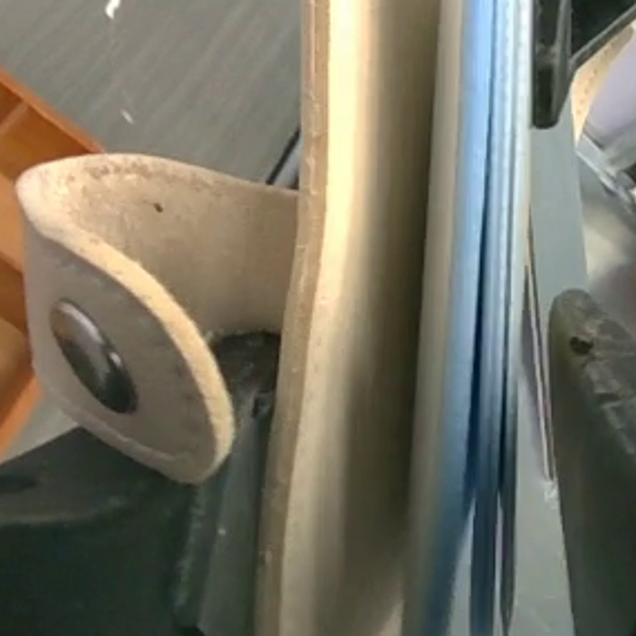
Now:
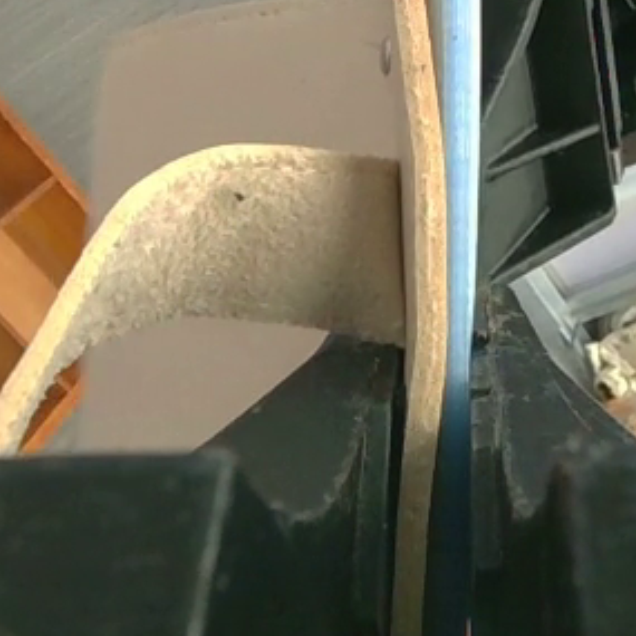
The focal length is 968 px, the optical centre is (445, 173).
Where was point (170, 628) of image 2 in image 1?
on the gripper
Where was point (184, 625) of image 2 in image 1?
on the gripper
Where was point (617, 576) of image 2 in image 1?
on the gripper
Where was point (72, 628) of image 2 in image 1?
on the gripper
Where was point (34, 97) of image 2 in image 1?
out of view
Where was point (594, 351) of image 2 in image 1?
out of view
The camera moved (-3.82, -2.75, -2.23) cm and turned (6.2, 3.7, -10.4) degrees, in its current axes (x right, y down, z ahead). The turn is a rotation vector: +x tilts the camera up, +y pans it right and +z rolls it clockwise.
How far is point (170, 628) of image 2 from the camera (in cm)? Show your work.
In image 1: it moves with the camera, so can't triangulate
Depth ≈ 3.0 cm
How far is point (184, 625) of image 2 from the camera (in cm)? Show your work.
In image 1: it moves with the camera, so can't triangulate
Depth ≈ 3.0 cm
